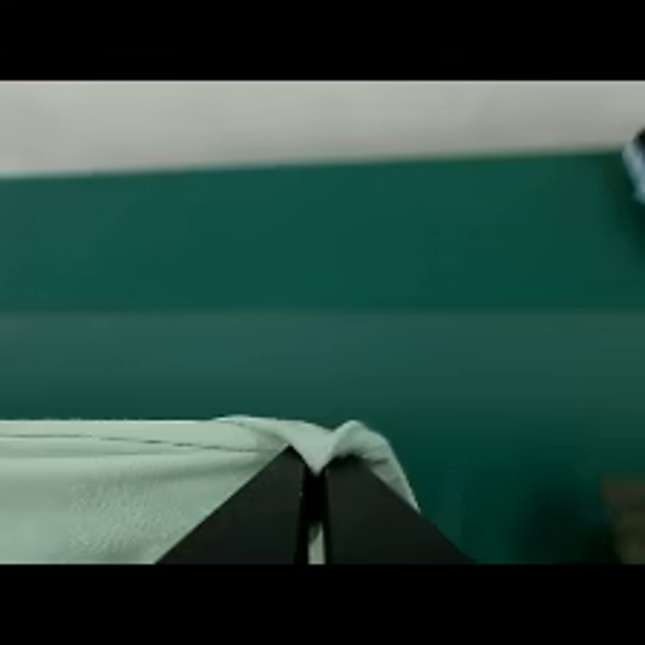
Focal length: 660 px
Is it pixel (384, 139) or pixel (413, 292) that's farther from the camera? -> pixel (384, 139)
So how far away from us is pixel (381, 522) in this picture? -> 116 mm
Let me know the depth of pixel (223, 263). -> 641 mm
